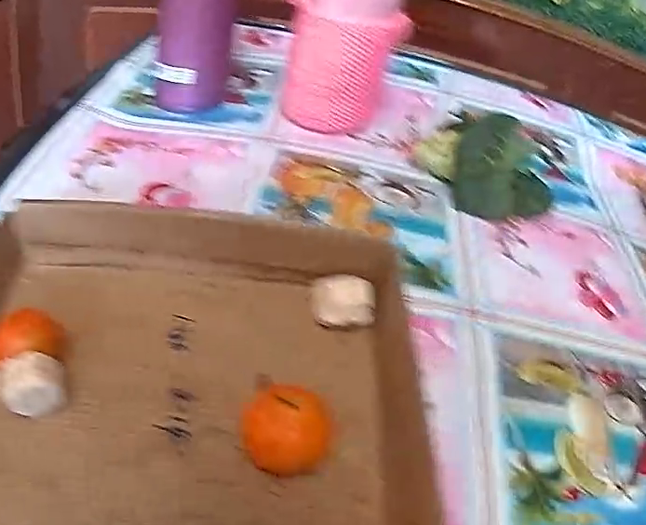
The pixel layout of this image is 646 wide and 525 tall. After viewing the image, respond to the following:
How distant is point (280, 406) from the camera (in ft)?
0.686

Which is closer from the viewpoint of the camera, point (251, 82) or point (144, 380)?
point (144, 380)

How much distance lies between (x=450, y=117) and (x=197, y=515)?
0.425 m

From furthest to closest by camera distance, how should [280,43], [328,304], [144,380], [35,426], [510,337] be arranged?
[280,43]
[510,337]
[328,304]
[144,380]
[35,426]

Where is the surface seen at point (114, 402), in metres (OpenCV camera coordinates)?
(-0.091, 0.056, 0.230)

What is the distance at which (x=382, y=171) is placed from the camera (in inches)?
16.54

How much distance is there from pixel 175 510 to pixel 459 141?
30.7 centimetres

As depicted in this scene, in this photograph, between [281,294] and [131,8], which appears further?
[131,8]

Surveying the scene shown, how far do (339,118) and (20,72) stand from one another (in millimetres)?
1208

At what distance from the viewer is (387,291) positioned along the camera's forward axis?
0.275 meters

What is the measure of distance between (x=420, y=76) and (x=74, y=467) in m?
0.479

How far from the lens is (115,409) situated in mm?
228

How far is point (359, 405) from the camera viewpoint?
0.252 meters

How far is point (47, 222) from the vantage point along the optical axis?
277 mm

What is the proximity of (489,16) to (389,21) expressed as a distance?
90.3 cm

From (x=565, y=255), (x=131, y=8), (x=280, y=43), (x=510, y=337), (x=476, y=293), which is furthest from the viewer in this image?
(x=131, y=8)

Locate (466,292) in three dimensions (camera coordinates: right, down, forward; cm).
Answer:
(8.4, 1.7, 33.1)

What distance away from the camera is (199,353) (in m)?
0.258

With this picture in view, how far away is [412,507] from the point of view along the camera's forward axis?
195mm

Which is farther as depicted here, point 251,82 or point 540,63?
point 540,63

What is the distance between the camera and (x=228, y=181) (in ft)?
1.237

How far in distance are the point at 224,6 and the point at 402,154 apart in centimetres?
18.3

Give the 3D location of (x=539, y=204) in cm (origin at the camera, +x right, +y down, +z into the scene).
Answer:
(16.5, -5.1, 42.4)
